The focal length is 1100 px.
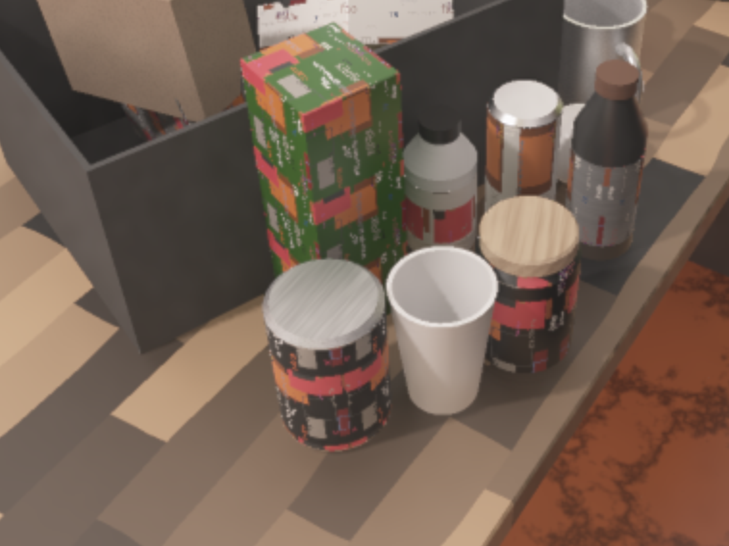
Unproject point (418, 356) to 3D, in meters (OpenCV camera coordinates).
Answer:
(0.034, 0.053, 0.695)

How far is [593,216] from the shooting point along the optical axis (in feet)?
2.629

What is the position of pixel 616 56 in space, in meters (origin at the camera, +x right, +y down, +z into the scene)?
(0.207, -0.178, 0.881)

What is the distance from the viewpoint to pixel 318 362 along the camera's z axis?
0.658 m

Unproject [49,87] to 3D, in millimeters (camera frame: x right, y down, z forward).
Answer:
(-257, -153, 924)

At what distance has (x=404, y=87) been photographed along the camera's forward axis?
30.71 inches

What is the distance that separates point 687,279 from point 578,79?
0.936 meters

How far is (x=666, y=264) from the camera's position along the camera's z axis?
2.706 feet

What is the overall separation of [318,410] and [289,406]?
0.023 meters

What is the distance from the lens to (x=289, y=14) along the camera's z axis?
89.3 centimetres

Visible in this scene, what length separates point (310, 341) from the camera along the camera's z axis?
65.0cm

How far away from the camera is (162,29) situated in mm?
716

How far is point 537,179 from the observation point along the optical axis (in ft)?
2.561

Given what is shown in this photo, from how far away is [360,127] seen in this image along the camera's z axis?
0.672 m
